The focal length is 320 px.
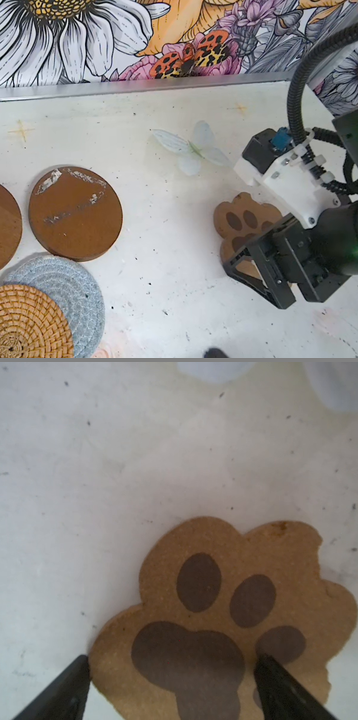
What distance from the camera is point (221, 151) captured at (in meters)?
0.53

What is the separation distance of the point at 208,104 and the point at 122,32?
187mm

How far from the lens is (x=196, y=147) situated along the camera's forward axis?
50.7 centimetres

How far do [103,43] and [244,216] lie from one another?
29.8 cm

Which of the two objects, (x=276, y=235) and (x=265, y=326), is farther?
(x=265, y=326)

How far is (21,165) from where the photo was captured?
35.3cm

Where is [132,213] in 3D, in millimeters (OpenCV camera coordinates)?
(-59, 39, 390)

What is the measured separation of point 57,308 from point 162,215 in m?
0.17

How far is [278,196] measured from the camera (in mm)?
347

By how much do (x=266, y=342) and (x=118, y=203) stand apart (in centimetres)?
21.2

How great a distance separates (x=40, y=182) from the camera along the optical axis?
33.9 cm

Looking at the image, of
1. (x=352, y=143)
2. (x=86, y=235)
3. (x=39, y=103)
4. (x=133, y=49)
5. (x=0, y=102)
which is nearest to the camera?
(x=352, y=143)

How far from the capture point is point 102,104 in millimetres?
466

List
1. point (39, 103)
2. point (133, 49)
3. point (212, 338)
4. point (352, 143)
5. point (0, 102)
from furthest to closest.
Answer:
point (133, 49) → point (39, 103) → point (0, 102) → point (212, 338) → point (352, 143)

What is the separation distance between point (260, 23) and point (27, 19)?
40.2cm

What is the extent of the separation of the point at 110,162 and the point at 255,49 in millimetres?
389

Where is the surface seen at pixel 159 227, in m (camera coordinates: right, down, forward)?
(-0.027, 0.055, 0.398)

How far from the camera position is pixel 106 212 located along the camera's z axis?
0.36m

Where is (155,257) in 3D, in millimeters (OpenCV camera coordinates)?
(-29, 84, 374)

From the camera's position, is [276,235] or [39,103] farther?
[39,103]

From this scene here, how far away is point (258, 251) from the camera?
0.33 m

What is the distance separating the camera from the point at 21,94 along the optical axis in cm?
41.6

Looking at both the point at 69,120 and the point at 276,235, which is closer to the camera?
the point at 276,235
